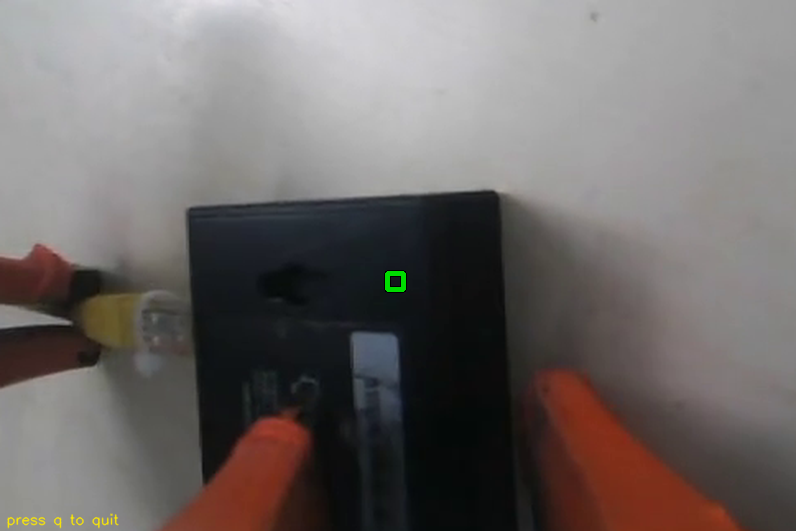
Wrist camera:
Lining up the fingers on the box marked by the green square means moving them 0.2 inches left and 0.9 inches up.
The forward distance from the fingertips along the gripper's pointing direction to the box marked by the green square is 0.5 inches.
